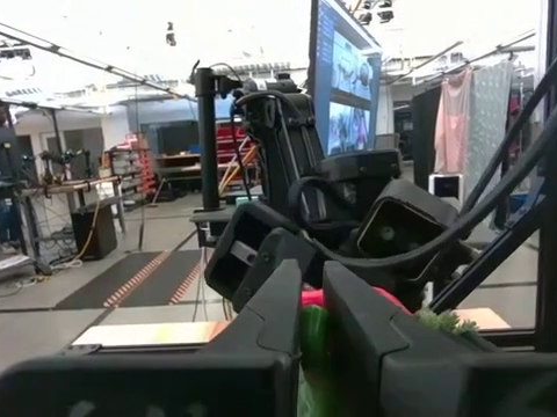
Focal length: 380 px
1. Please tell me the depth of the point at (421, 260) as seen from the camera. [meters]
about 0.22 m
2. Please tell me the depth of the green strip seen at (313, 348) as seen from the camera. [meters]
about 0.09 m
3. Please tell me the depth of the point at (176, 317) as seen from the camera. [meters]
about 2.53 m
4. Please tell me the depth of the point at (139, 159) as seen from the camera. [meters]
about 5.09 m
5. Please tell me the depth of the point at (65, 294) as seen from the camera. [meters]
about 3.07 m
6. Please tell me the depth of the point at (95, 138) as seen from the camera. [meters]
about 4.93 m
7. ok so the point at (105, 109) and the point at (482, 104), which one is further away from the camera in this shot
the point at (105, 109)
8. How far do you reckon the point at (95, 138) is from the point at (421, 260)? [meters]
about 5.42 m
